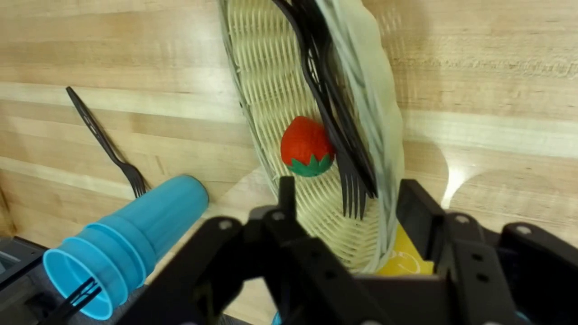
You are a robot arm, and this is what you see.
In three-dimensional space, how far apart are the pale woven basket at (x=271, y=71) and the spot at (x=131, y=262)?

0.201 metres

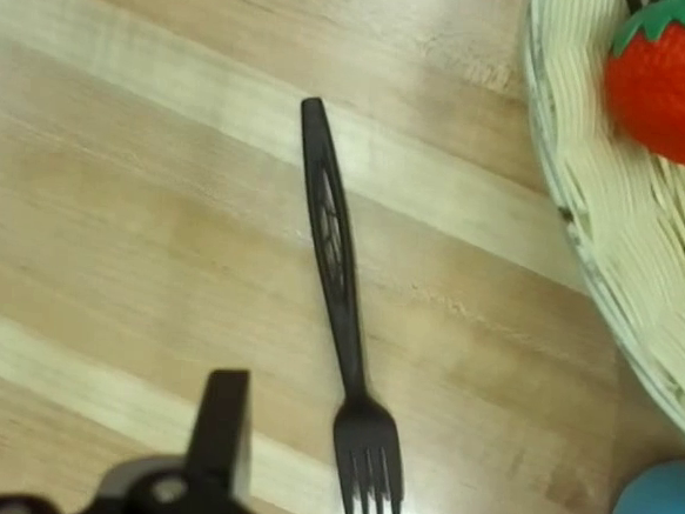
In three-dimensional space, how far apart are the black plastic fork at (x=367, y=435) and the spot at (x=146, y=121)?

0.147 metres

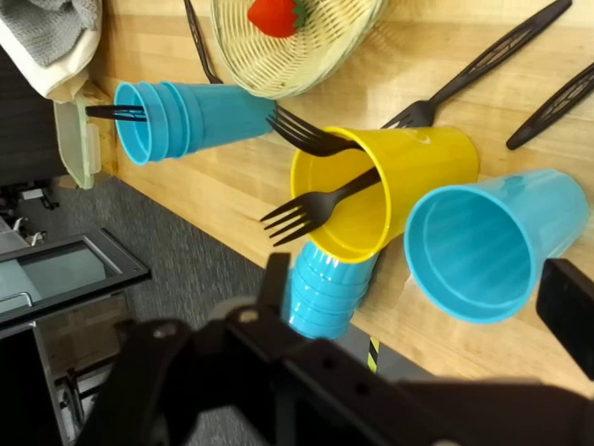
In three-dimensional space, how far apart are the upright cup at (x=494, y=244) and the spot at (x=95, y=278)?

3.883 metres

